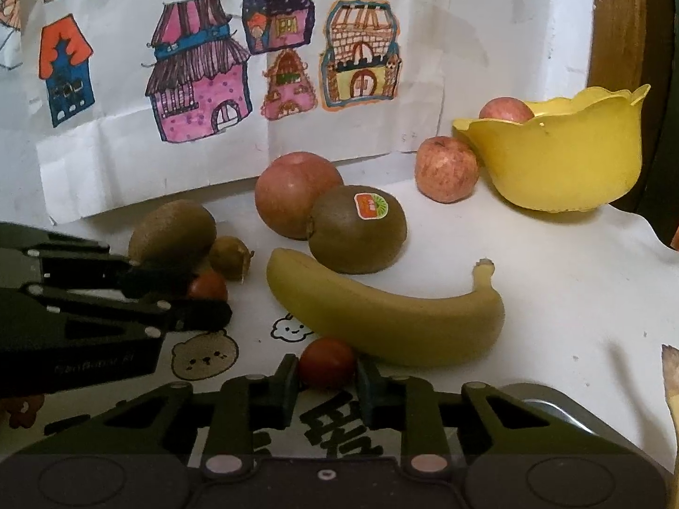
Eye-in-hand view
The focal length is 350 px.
**Question:** Jaw opening for the brown kiwi near (355, 224)? A rough figure will do.
**Answer:** 6 centimeters

**Question:** Is the brown kiwi near (355, 224) farther from the camera than the curved banana near (397, 329), or is it the other way around?
**Answer:** The brown kiwi

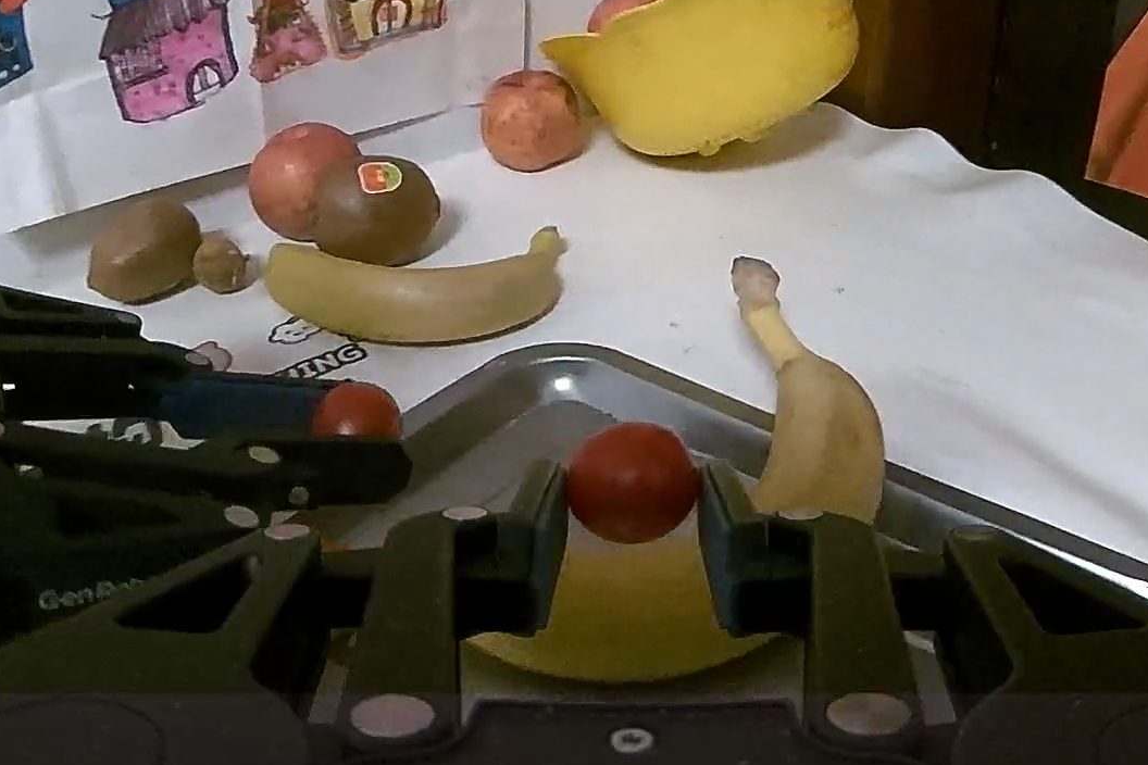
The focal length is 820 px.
**Question:** Jaw opening for the smaller apple near (528, 123)? A rough figure will do.
**Answer:** 6 centimeters

**Question:** Is the brown kiwi near (378, 207) farther from the camera than the smaller apple near (528, 123), or is it the other way around?
**Answer:** The smaller apple

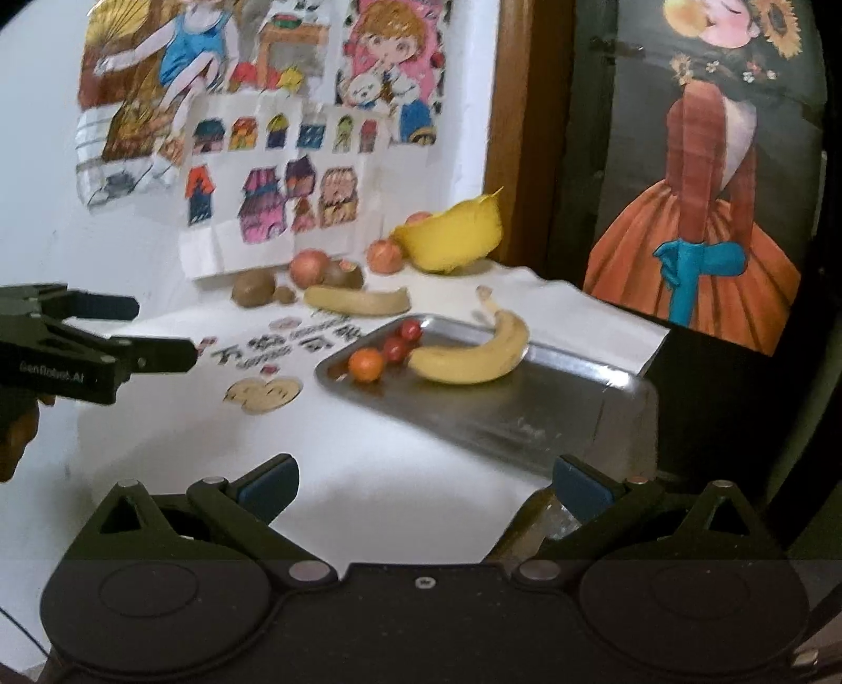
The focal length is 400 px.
**Question:** Jaw opening for the small orange near (367, 364)? A rough figure will do.
**Answer:** 3 centimeters

**Question:** Is the brown kiwi near (343, 274) farther from the camera than the metal tray, or is it the other way around?
**Answer:** The brown kiwi

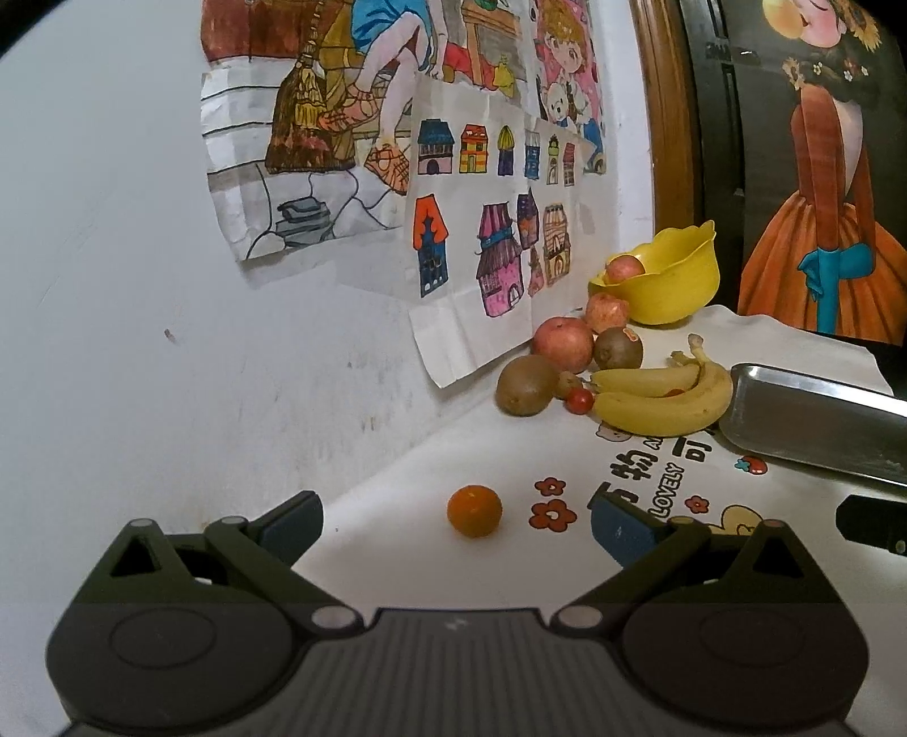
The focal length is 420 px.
**Question:** Jaw opening for the kiwi near (527, 382)? A rough figure will do.
**Answer:** 5 centimeters

**Question:** Is the large apple near (565, 341) farther from the camera than the kiwi near (527, 382), or is it the other way around?
**Answer:** The large apple

